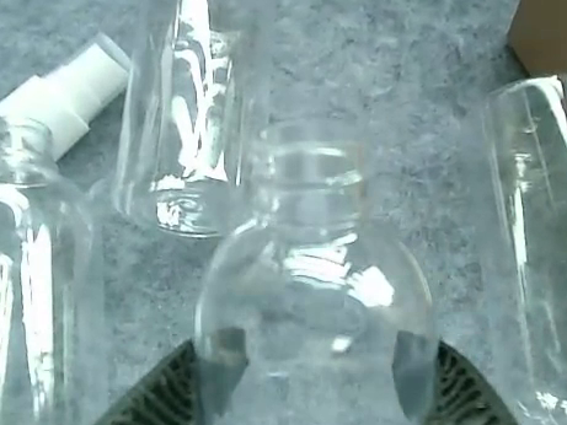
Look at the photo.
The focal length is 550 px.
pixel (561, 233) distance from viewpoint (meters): 0.14
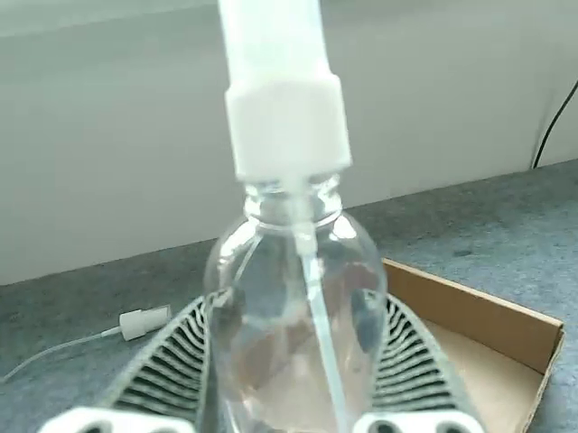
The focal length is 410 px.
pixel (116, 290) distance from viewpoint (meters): 0.42
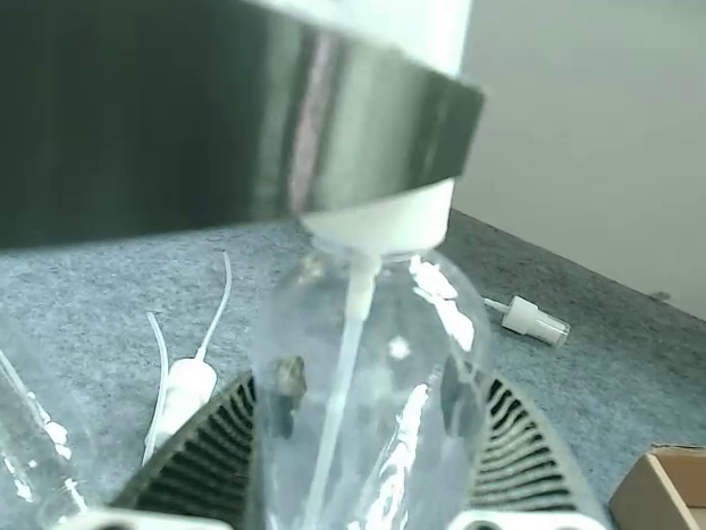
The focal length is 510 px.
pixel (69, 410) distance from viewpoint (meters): 0.24
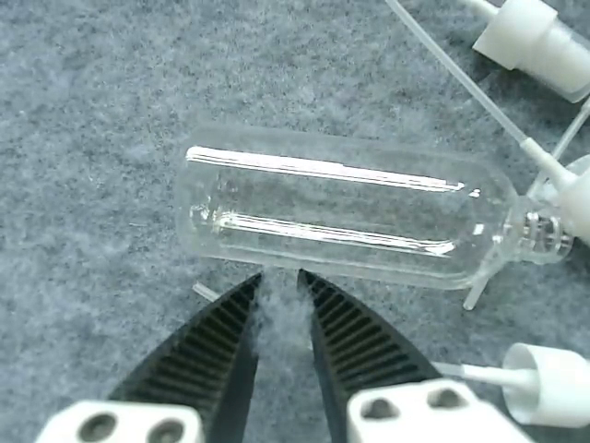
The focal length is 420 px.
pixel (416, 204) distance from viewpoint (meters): 0.15
